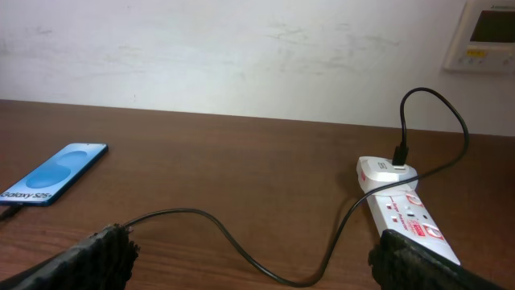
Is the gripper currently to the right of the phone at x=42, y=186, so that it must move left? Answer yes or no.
Yes
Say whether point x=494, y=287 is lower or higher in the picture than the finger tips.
Lower
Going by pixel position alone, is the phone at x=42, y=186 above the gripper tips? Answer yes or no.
Yes
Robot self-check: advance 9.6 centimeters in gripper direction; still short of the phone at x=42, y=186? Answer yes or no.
Yes
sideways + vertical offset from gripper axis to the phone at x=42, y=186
Left 303 millimeters, down 135 millimeters
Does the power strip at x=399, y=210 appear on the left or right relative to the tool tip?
Right
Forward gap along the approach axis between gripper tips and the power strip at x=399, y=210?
190 millimeters
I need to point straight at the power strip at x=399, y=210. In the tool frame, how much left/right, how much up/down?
Right 179 millimeters, down 139 millimeters
